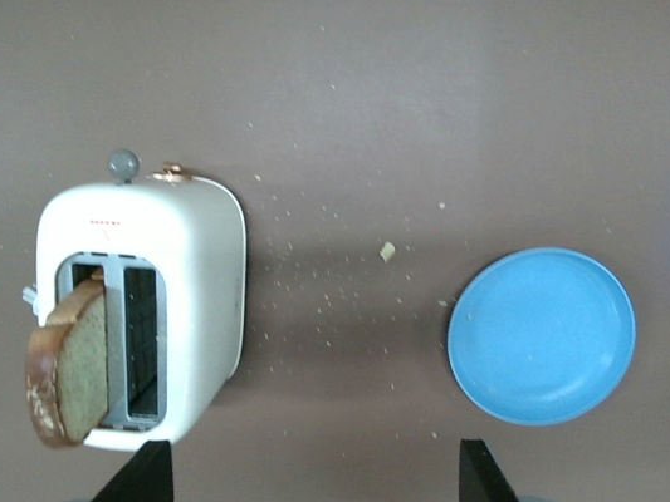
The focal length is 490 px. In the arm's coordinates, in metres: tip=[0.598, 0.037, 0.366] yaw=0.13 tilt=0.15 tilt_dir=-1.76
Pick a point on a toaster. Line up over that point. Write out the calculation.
Toaster: at (164, 235)
Going straight down, the gripper lands at: (355, 244)
Offset right in the image ~ -0.138 m
Offset up in the image ~ 0.038 m
Image right, in the arm's axes = (cos(yaw), sin(yaw)) = (cos(0.13), sin(0.13)) = (0.992, 0.130)
Image up, in the arm's axes = (-sin(yaw), cos(yaw)) = (-0.130, 0.992)
Move = offset right * image right + offset up * image up = -0.138 * (0.992, 0.130) + 0.038 * (-0.130, 0.992) = (-0.142, 0.020) m
Goal = tip + move = (0.598, 0.037) + (-0.142, 0.020) = (0.456, 0.057) m
Distance to move = sqrt((-0.142)**2 + 0.020**2) = 0.143 m
Lined up before the move (within 0.02 m)? 0.143 >= 0.02, so no
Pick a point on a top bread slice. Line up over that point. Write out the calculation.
Top bread slice: at (65, 358)
Going straight down, the gripper lands at: (355, 244)
Offset right in the image ~ -0.189 m
Offset up in the image ~ -0.035 m
Image right, in the arm's axes = (cos(yaw), sin(yaw)) = (cos(0.13), sin(0.13)) = (0.992, 0.130)
Image up, in the arm's axes = (-sin(yaw), cos(yaw)) = (-0.130, 0.992)
Move = offset right * image right + offset up * image up = -0.189 * (0.992, 0.130) + (-0.035) * (-0.130, 0.992) = (-0.183, -0.059) m
Goal = tip + move = (0.598, 0.037) + (-0.183, -0.059) = (0.415, -0.022) m
Distance to move = sqrt((-0.183)**2 + (-0.059)**2) = 0.192 m
Lined up before the move (within 0.02 m)? 0.192 >= 0.02, so no
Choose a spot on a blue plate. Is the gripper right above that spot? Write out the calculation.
Blue plate: at (541, 333)
Going straight down, the gripper lands at: (355, 244)
Offset right in the image ~ 0.204 m
Offset up in the image ~ -0.100 m
Image right, in the arm's axes = (cos(yaw), sin(yaw)) = (cos(0.13), sin(0.13)) = (0.992, 0.130)
Image up, in the arm's axes = (-sin(yaw), cos(yaw)) = (-0.130, 0.992)
Move = offset right * image right + offset up * image up = 0.204 * (0.992, 0.130) + (-0.100) * (-0.130, 0.992) = (0.215, -0.073) m
Goal = tip + move = (0.598, 0.037) + (0.215, -0.073) = (0.813, -0.036) m
Distance to move = sqrt(0.215**2 + (-0.073)**2) = 0.227 m
Lined up (within 0.02 m)? 0.227 >= 0.02, so no
